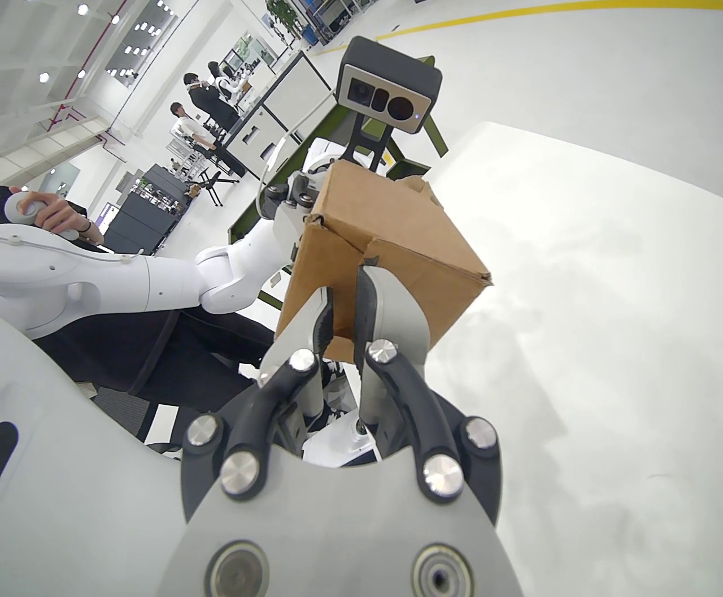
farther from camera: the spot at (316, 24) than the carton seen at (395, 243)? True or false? True
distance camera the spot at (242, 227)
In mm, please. 949 mm
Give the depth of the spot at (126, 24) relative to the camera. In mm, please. 3877 mm
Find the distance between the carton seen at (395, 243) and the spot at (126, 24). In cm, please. 662.1 cm
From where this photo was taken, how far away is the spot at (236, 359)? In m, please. 0.890 m
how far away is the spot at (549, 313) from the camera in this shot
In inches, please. 14.4 in
